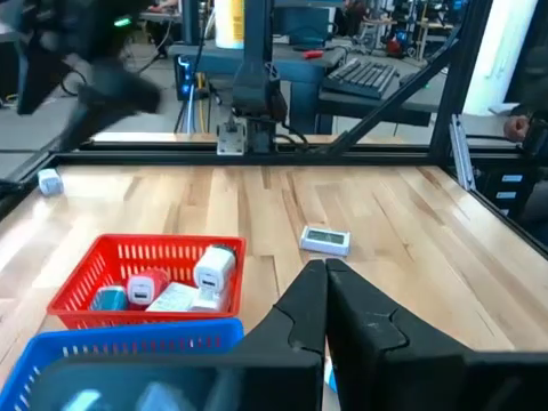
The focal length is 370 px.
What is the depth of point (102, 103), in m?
0.323
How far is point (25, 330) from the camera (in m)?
0.339
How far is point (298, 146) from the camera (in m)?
0.733
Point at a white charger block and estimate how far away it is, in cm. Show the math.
Location: (215, 266)
Edge pixels: (206, 289), (221, 247)
Size in the image = sqrt((221 - 206)**2 + (289 - 247)**2) = 45 px
Real size ~ 4.0 cm
Depth = focal length * real size / size in the image = 370 * 4.0 / 45 = 32.9 cm
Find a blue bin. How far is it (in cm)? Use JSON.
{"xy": [190, 337], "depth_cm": 28.7}
